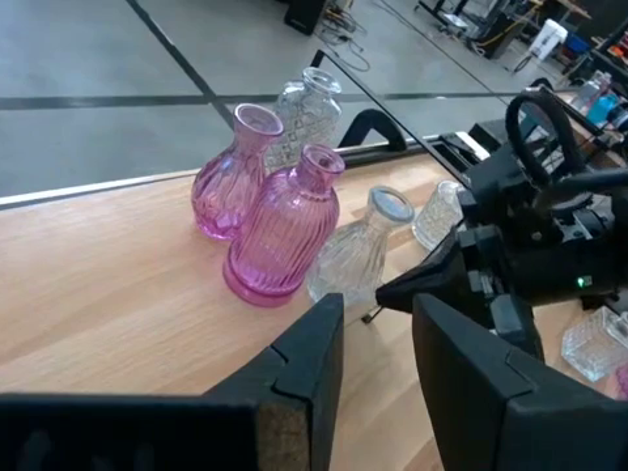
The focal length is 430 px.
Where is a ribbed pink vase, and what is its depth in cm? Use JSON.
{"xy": [295, 211], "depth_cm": 28.9}
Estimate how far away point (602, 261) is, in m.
0.257
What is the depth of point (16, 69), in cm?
166.5
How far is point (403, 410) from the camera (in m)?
0.382
